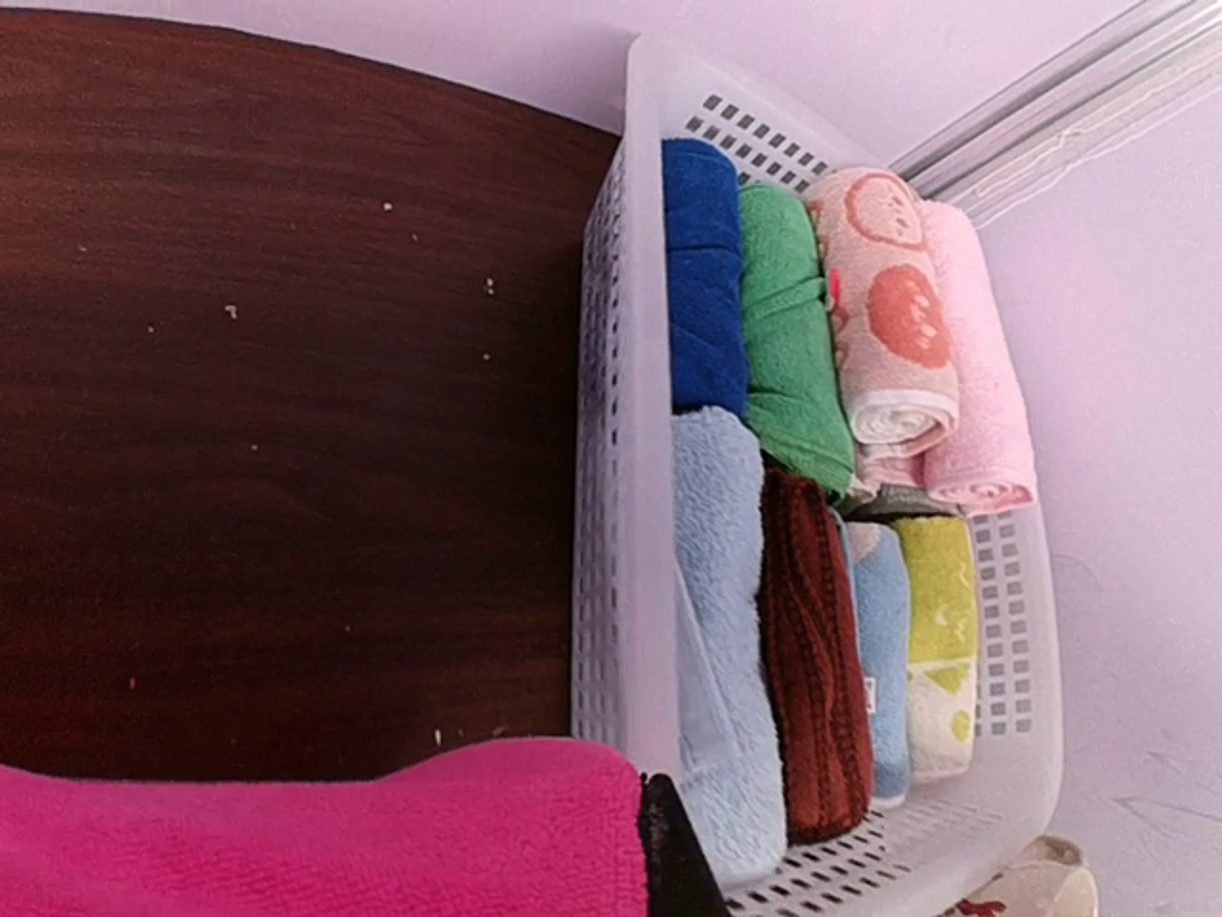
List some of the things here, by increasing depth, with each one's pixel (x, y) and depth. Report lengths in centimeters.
- light blue towel: [736, 803], 16.8 cm
- white plastic basket: [917, 858], 19.4 cm
- dark brown towel: [812, 665], 20.7 cm
- dark blue towel: [709, 367], 23.5 cm
- light pink towel: [892, 346], 24.8 cm
- green towel: [795, 411], 25.1 cm
- light pink towel: [988, 465], 26.0 cm
- light blue towel: [881, 577], 26.8 cm
- yellow green towel: [942, 688], 26.9 cm
- light pink towel: [873, 470], 28.8 cm

